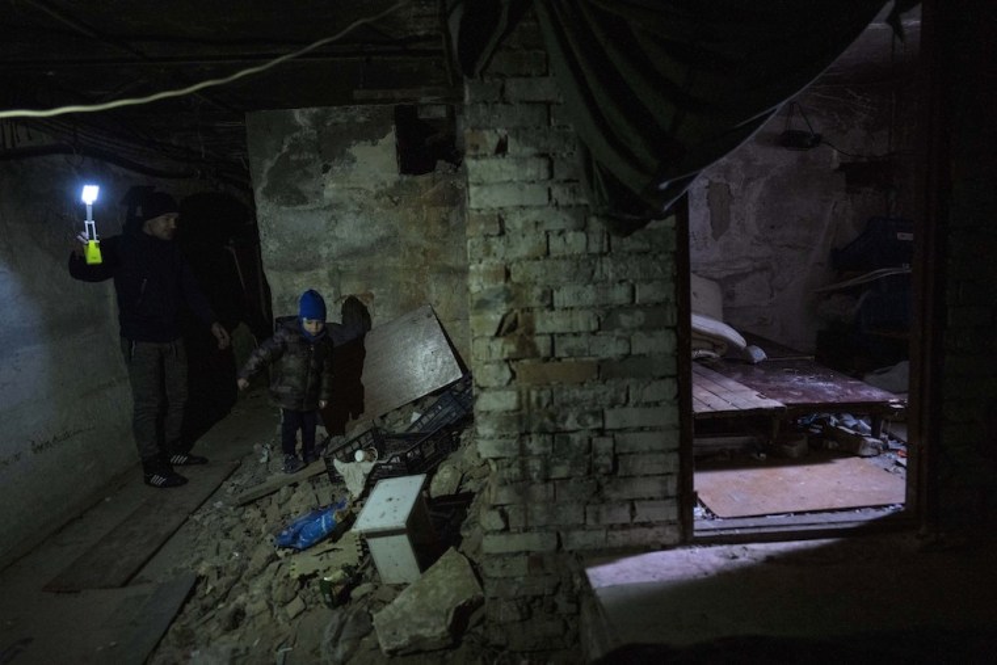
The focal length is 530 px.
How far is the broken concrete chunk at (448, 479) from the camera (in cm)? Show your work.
Edges: (430, 480), (462, 480)
Physical size: about 23.1 cm
Size in the image = 462 - 430 = 32 px
Distance from the camera = focal length * physical size / size in the image = 530 * 23.1 / 32 = 382.6 cm
